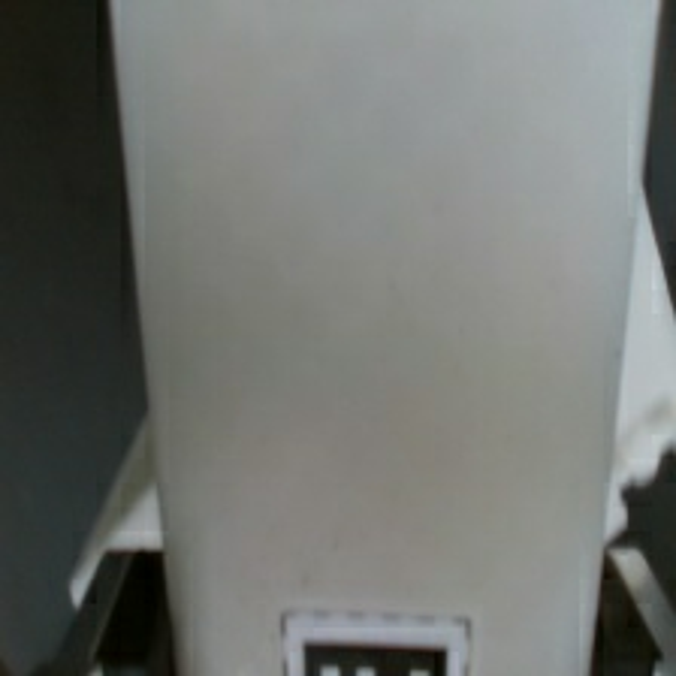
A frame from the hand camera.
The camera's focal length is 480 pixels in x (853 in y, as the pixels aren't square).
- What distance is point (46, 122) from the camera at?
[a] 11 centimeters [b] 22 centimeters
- b
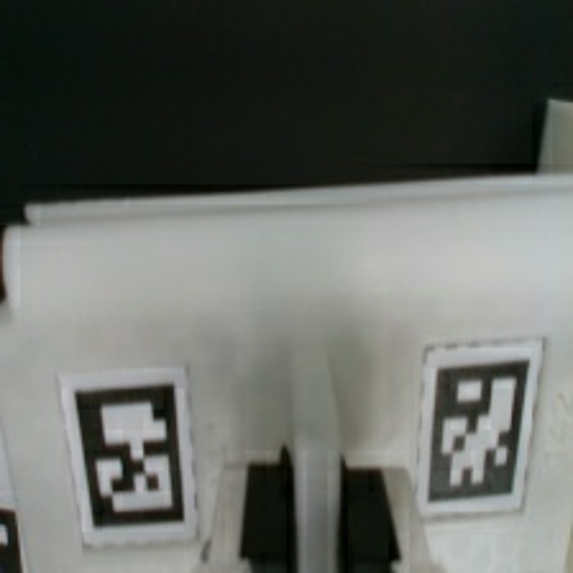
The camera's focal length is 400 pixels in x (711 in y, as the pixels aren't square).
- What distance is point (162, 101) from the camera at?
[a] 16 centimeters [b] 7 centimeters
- a
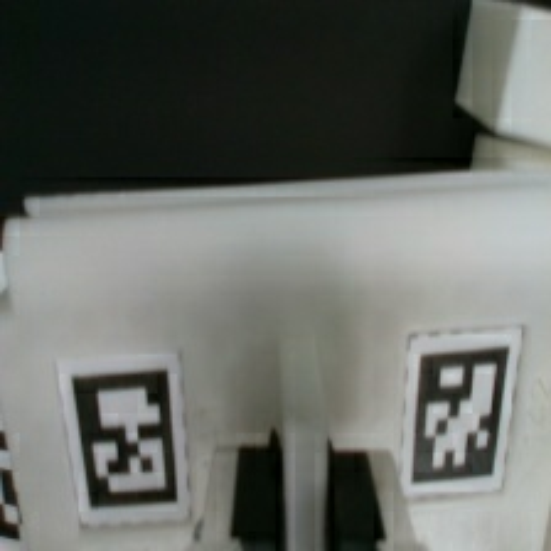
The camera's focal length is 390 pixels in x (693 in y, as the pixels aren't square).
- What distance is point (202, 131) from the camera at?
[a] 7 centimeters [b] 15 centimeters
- b
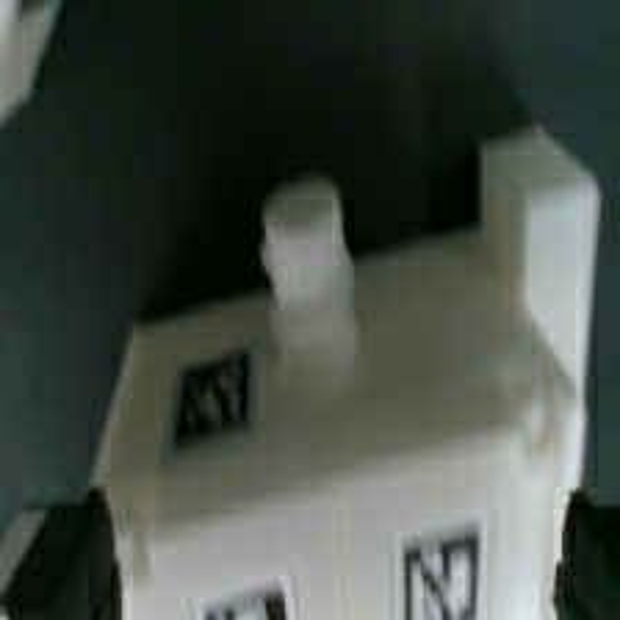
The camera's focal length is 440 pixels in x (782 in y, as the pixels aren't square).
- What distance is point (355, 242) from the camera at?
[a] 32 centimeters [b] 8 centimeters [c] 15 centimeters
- c
